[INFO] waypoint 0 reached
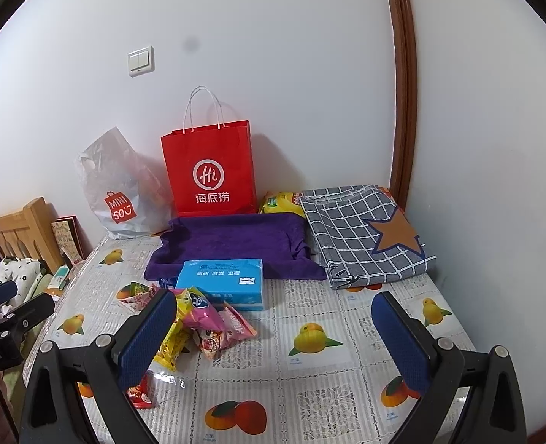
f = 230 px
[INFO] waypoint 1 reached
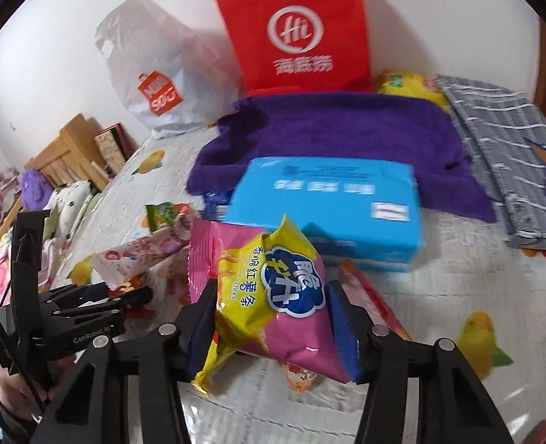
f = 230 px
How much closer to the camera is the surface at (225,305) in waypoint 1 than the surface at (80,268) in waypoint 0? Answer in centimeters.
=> 38.9 cm
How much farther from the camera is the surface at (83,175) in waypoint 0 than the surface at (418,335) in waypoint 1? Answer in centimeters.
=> 34.2 cm
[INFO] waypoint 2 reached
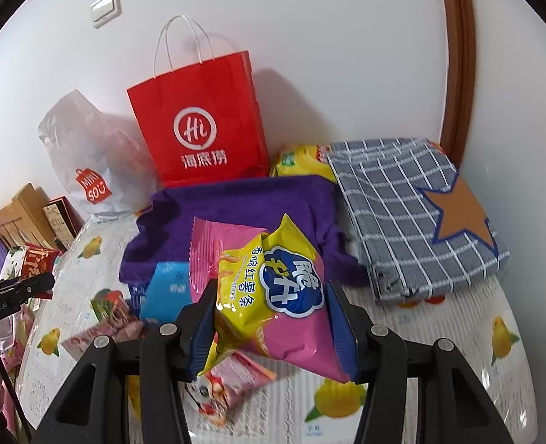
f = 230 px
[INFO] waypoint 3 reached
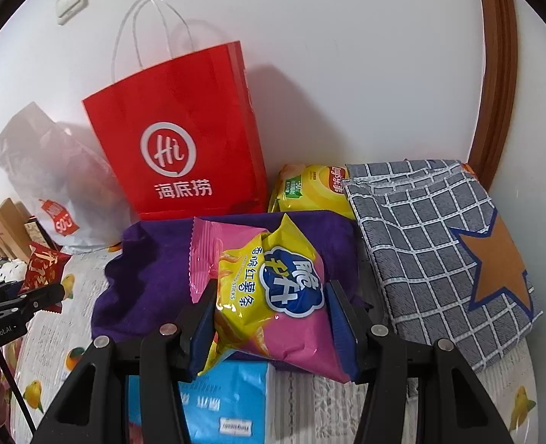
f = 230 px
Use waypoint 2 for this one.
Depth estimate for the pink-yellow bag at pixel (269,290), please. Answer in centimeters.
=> 9.5 cm
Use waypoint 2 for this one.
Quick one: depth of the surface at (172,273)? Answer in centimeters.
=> 26.8 cm
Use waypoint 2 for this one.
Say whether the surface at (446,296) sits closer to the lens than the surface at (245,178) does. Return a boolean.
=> True
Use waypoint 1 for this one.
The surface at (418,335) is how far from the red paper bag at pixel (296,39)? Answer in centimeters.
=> 41.1 cm
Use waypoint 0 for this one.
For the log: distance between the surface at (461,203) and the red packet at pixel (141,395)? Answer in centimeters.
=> 74.2 cm
